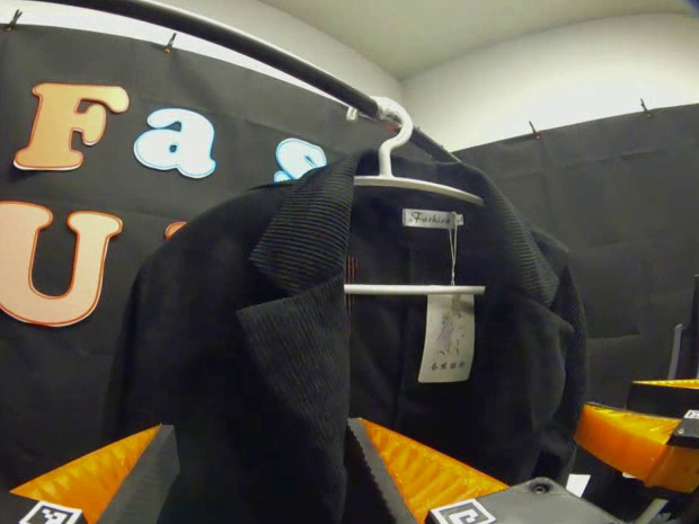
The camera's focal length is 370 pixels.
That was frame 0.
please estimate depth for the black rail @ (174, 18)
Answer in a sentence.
The black rail @ (174, 18) appears at a camera distance of 15.6 cm.

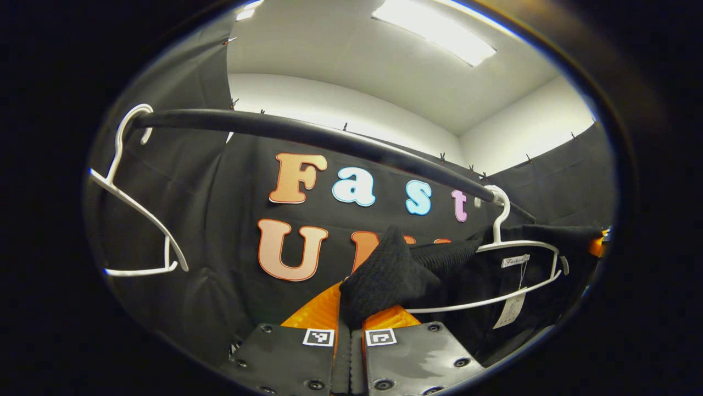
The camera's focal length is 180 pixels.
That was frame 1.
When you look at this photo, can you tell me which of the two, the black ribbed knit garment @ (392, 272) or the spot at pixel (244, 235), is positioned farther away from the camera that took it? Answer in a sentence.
Of the black ribbed knit garment @ (392, 272) and the spot at pixel (244, 235), the one with the larger depth is the spot at pixel (244, 235).

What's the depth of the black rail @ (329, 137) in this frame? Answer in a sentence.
The camera is separated from the black rail @ (329, 137) by 11.7 cm.

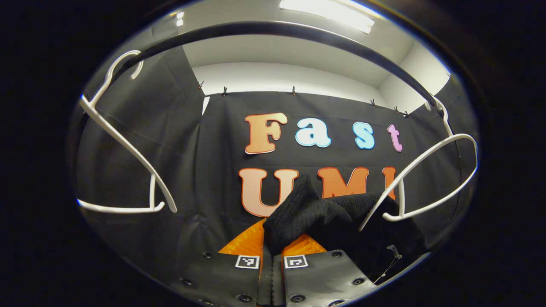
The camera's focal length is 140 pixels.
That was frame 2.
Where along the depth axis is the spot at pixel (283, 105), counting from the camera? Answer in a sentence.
Looking through the camera, the spot at pixel (283, 105) is about 93.3 cm away.

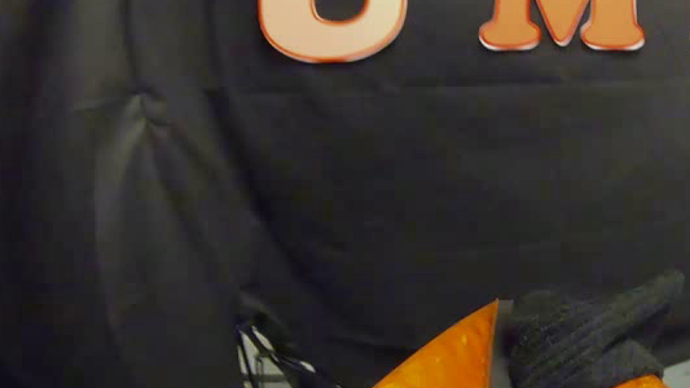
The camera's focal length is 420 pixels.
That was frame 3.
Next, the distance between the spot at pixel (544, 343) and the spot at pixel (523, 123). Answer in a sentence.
Measured in 3D, the distance from the spot at pixel (544, 343) to the spot at pixel (523, 123) is 65.0 cm.

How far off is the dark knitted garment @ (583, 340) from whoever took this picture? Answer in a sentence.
Measured from the camera, the dark knitted garment @ (583, 340) is 9.3 cm away.

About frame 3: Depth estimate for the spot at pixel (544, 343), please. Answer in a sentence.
The camera sees the spot at pixel (544, 343) at a depth of 9.9 cm.

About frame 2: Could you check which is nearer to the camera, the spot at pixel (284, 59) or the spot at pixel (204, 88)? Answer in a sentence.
Of the spot at pixel (284, 59) and the spot at pixel (204, 88), the lower depth value goes to the spot at pixel (204, 88).

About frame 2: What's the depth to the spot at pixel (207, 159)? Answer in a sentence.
From where the picture was taken, the spot at pixel (207, 159) is about 72.7 cm away.

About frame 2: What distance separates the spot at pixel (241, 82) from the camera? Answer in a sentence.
Measured from the camera, the spot at pixel (241, 82) is 127.1 cm away.

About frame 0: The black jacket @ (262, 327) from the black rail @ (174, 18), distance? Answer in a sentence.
The vector from the black jacket @ (262, 327) to the black rail @ (174, 18) has a length of 22.5 cm.

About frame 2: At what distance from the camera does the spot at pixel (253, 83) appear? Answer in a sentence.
The camera sees the spot at pixel (253, 83) at a depth of 127.5 cm.

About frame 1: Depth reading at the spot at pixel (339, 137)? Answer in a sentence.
The spot at pixel (339, 137) lies at roughly 11.8 cm from the camera.

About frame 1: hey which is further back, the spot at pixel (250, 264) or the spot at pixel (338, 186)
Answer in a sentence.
Measured from the camera, the farther of the spot at pixel (250, 264) and the spot at pixel (338, 186) is the spot at pixel (338, 186).

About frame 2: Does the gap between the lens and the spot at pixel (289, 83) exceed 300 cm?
No.

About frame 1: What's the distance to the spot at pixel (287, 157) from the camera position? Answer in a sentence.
Along the camera's viewing axis, the spot at pixel (287, 157) is 87.2 cm out.

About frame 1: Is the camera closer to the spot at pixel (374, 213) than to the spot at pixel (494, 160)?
Yes.

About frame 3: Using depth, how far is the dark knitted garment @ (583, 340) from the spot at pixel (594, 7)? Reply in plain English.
Straight-line distance, the dark knitted garment @ (583, 340) to the spot at pixel (594, 7): 74.2 cm.

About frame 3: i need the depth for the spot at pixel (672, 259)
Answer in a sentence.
The spot at pixel (672, 259) lies at roughly 70.4 cm from the camera.

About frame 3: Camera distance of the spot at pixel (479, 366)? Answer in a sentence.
Measured from the camera, the spot at pixel (479, 366) is 10.2 cm away.

